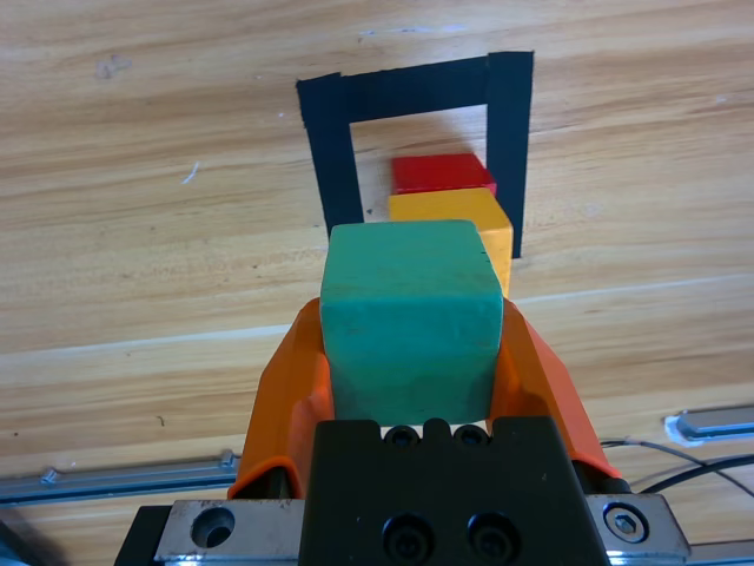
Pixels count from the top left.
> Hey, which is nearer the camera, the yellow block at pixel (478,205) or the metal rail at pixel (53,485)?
yellow block
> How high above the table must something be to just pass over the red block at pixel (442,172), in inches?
1.5
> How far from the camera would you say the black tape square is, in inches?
8.0
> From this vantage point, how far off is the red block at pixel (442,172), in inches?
7.9
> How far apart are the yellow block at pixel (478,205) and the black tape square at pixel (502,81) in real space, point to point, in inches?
2.8
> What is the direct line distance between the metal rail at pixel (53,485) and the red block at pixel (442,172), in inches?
14.0
